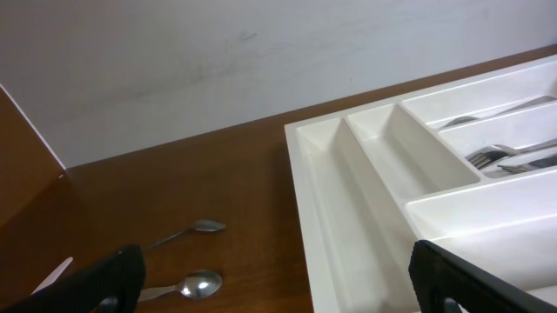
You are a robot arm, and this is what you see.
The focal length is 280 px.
Nearer to camera: the spot at <72, 192>, or the spot at <153, 263>?
[A] the spot at <72, 192>
[B] the spot at <153, 263>
-> [B] the spot at <153, 263>
Going by depth from the camera, is the spot at <526, 90> the nearer one relative to the spot at <211, 128>?
[A] No
[B] Yes
-> [B] Yes
What's the camera's distance to the spot at <368, 256>?
[A] 27.1 cm
[B] 192.8 cm
[C] 52.2 cm
[D] 100.3 cm
-> [A] 27.1 cm
The spot at <53, 69> — depth?
[A] 351.8 cm
[B] 55.4 cm
[C] 190.0 cm
[D] 102.6 cm
-> [B] 55.4 cm
